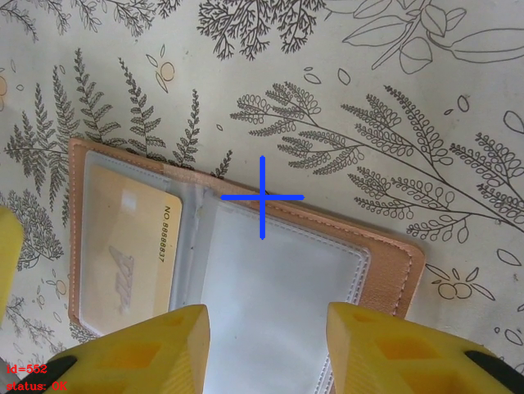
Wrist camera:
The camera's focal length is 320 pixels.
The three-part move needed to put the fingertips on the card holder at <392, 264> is 4.0 centimetres to the right, 0.9 centimetres up and 1.3 centimetres forward.
